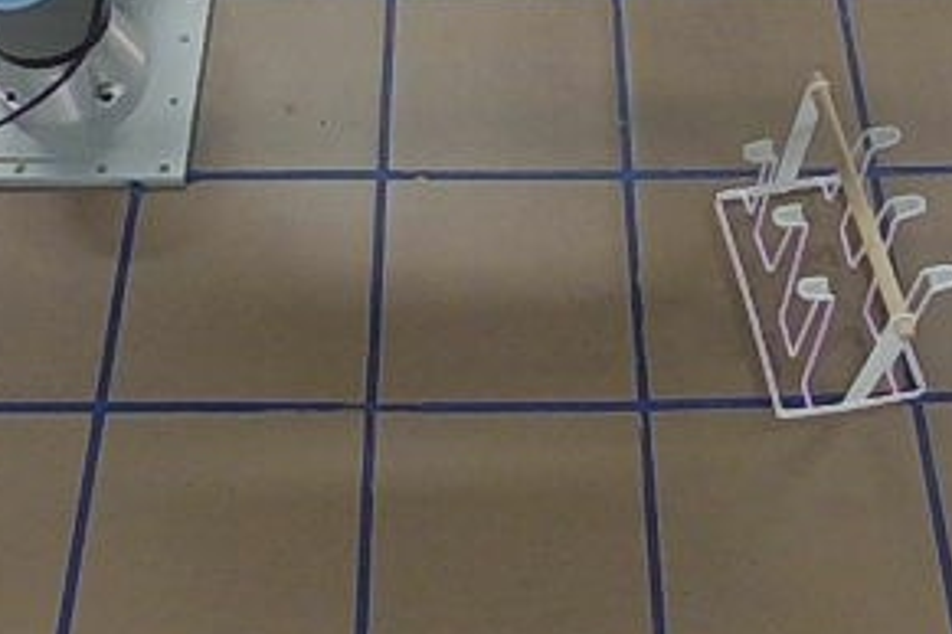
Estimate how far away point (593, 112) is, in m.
1.215
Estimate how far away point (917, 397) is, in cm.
106.1
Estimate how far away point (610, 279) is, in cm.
112.1
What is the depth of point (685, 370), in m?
1.078
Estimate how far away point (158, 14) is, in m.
1.267
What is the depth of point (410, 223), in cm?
115.3
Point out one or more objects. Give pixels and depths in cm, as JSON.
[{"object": "white wire cup rack", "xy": [812, 230], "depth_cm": 114.6}]
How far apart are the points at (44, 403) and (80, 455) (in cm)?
6.2
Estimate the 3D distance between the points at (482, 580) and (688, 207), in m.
0.405
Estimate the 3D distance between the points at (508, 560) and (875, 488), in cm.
31.9
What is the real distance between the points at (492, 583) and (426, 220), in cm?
34.8
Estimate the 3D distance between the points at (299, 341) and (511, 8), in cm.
43.7
